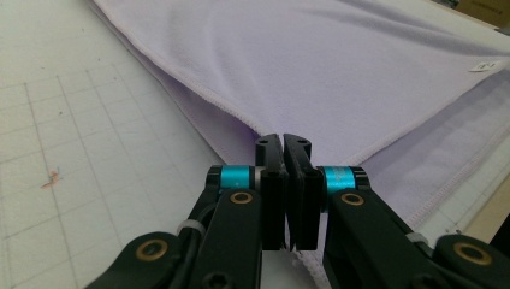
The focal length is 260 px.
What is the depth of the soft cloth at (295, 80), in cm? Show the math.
True span: about 35.6 cm
Endpoints: (106, 17), (491, 146)
Apparent span = sqrt((491 - 106)^2 + (146 - 17)^2) = 406 px
Depth = focal length * true span / apparent span = 260 * 35.6 / 406 = 22.8 cm
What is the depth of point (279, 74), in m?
0.228
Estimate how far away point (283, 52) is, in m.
0.252
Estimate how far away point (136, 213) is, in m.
0.131
